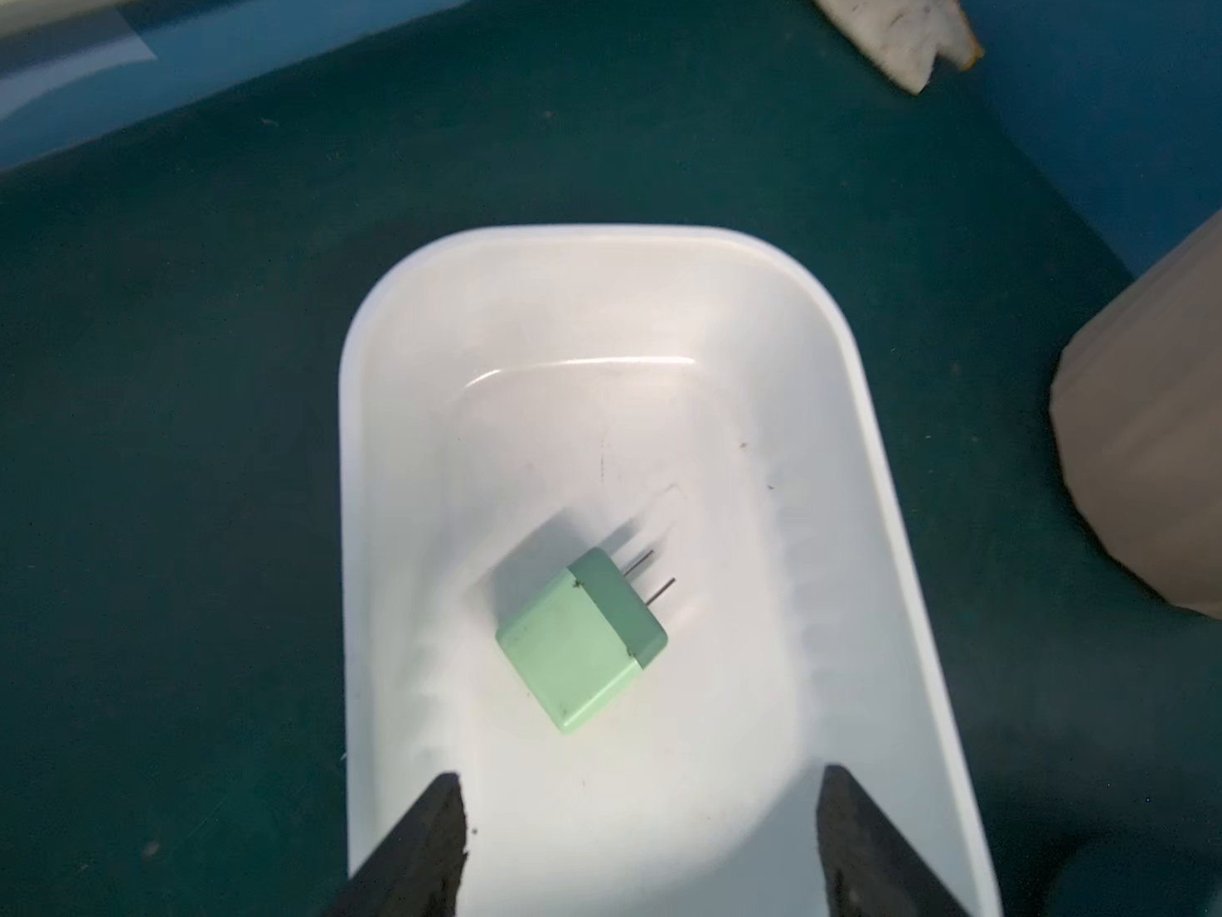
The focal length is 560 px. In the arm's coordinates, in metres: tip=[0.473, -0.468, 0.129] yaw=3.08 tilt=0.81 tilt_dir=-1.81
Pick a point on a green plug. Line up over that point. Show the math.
Green plug: pixel (579, 654)
Where the gripper would land: (592, 710)
Error right in the picture ≈ -0.005 m
Error up in the picture ≈ 0.016 m
Picture right, in the arm's axes = (cos(yaw), sin(yaw)) = (cos(3.08), sin(3.08)) = (-0.998, 0.062)
Picture up, in the arm's axes = (-sin(yaw), cos(yaw)) = (-0.062, -0.998)
Move = error right * picture right + error up * picture up = -0.005 * (-0.998, 0.062) + 0.016 * (-0.062, -0.998) = (0.004, -0.016) m
New position = tip + move = (0.473, -0.468) + (0.004, -0.016) = (0.477, -0.484) m
Length of the move = sqrt(0.004^2 + (-0.016)^2) = 0.016 m
Lined up before the move (within 0.02 m)? 0.016 < 0.02, so yes
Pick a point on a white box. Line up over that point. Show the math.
White box: pixel (372, 526)
Where the gripper would land: (592, 710)
Error right in the picture ≈ -0.064 m
Error up in the picture ≈ 0.047 m
Picture right, in the arm's axes = (cos(yaw), sin(yaw)) = (cos(3.08), sin(3.08)) = (-0.998, 0.062)
Picture up, in the arm's axes = (-sin(yaw), cos(yaw)) = (-0.062, -0.998)
Move = error right * picture right + error up * picture up = -0.064 * (-0.998, 0.062) + 0.047 * (-0.062, -0.998) = (0.061, -0.051) m
New position = tip + move = (0.473, -0.468) + (0.061, -0.051) = (0.534, -0.519) m
Length of the move = sqrt(0.061^2 + (-0.051)^2) = 0.080 m
Lined up before the move (within 0.02 m)? 0.080 >= 0.02, so no
